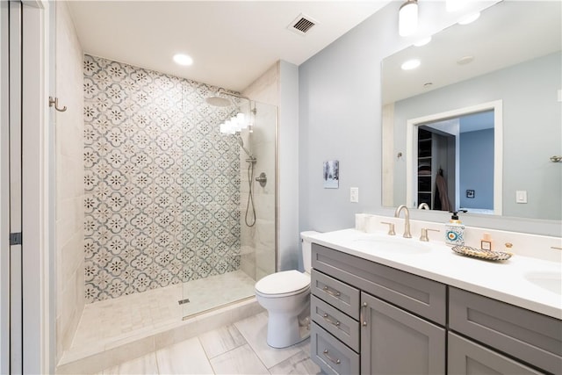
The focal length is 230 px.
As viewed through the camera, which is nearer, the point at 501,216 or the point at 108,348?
the point at 501,216

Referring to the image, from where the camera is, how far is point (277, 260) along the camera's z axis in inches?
91.4

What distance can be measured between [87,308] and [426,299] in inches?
107

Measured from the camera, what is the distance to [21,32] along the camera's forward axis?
1057 millimetres

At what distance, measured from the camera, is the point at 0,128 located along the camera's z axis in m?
1.02

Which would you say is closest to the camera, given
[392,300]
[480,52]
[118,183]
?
[392,300]

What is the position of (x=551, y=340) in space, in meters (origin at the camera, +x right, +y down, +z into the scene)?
(0.75, 0.42, 0.63)

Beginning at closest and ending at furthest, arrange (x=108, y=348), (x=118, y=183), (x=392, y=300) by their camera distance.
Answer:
(x=392, y=300) → (x=108, y=348) → (x=118, y=183)

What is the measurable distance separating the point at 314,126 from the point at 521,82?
138cm

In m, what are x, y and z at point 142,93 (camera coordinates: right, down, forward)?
(-1.45, -0.98, 2.39)

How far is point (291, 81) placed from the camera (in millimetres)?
2348

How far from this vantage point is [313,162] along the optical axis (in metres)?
2.21

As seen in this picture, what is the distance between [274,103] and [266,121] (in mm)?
207

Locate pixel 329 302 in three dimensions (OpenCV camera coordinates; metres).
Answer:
(0.28, 0.66, 1.31)

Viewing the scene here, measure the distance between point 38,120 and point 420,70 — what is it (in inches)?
83.6

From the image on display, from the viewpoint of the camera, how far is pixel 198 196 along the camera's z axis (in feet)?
7.08

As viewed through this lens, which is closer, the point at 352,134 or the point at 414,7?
the point at 414,7

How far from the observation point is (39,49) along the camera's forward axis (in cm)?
108

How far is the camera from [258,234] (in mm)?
2436

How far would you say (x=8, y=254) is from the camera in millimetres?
1048

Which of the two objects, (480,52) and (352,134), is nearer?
(480,52)

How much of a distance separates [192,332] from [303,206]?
143 centimetres

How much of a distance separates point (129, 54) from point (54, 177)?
1.43m
